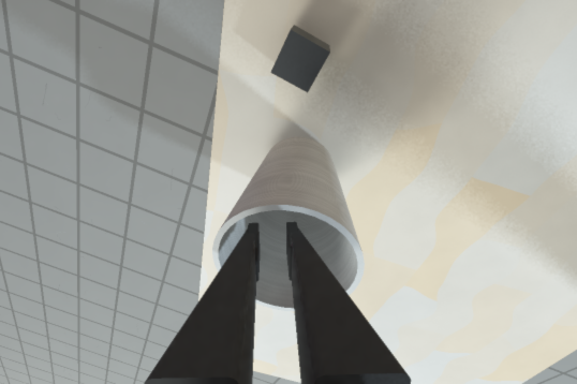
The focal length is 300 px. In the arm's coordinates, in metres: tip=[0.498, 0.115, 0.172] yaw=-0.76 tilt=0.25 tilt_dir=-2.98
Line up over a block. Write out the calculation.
Block: pixel (300, 58)
Spot straight below the gripper: (286, 168)
Gap right in the image: about 0.010 m
Gap up in the image: about 0.080 m
Image right, in the arm's axes = (cos(yaw), sin(yaw)) = (cos(-0.76), sin(-0.76)) = (0.725, -0.689)
Image up, in the arm's axes = (-sin(yaw), cos(yaw)) = (0.689, 0.725)
Move = gap right * image right + gap up * image up = 0.010 * (0.725, -0.689) + 0.080 * (0.689, 0.725) = (0.062, 0.051) m
Target = tip + move = (0.498, 0.115) + (0.062, 0.051) = (0.560, 0.166) m
Length of the move = sqrt(0.062^2 + 0.051^2) = 0.080 m
Lined up before the move (within 0.02 m)? 0.080 >= 0.02, so no
